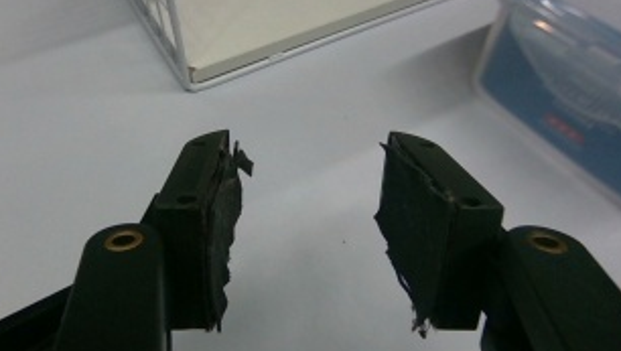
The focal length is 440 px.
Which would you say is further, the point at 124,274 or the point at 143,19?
the point at 143,19

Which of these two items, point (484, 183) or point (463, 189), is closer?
point (463, 189)

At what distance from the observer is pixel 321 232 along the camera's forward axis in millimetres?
195

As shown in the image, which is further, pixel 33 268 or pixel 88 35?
pixel 88 35

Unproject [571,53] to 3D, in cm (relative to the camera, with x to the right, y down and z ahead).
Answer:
(10.9, -5.1, 19.3)

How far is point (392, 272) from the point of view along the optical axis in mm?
186

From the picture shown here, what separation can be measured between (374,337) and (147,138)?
0.473 ft

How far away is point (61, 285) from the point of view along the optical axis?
0.174 meters

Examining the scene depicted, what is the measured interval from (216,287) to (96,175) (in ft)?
0.500

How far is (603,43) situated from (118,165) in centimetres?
21.7

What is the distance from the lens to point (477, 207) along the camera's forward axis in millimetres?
77

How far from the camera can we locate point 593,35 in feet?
0.599

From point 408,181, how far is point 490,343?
3.3 cm

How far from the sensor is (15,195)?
0.647ft

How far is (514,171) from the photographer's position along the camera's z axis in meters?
0.222

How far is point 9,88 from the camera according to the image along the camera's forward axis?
23.9 cm

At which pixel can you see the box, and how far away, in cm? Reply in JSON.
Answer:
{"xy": [609, 84], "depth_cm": 18.6}

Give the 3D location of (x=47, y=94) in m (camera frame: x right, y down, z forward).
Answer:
(-0.152, -0.047, 0.238)

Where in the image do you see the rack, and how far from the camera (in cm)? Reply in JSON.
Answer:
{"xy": [262, 3], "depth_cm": 27.6}
